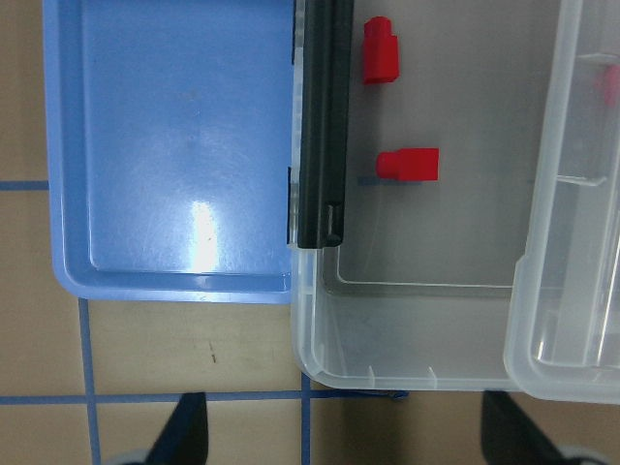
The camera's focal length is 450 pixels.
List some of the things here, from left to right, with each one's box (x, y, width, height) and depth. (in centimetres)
blue tray: [44, 0, 249, 303]; 45.5 cm
black plastic bar: [297, 0, 57, 249]; 28.5 cm
red plastic block: [363, 16, 36, 68]; 41.8 cm
red plastic block: [376, 148, 64, 33]; 43.0 cm

